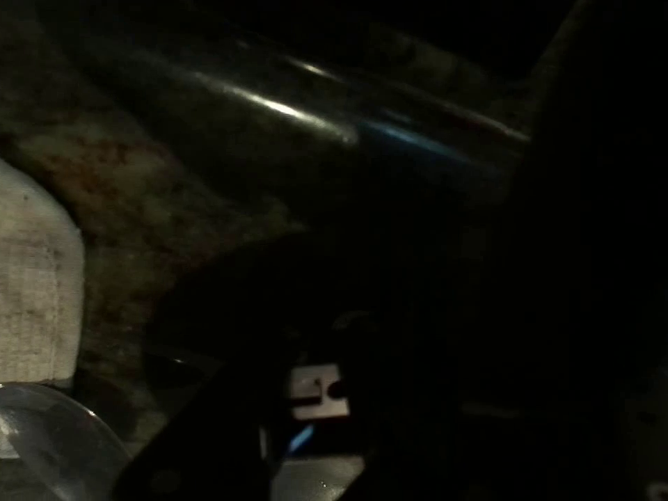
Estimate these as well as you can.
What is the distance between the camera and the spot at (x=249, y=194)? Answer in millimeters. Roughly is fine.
159

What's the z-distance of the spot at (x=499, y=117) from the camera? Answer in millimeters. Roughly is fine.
311

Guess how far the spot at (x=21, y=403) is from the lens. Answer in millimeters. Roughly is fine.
223

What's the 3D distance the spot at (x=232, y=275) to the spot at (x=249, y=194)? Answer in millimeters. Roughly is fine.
37

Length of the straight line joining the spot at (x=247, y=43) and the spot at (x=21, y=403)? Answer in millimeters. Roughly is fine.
184

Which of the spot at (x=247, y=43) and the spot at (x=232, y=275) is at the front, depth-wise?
spot at (x=247, y=43)

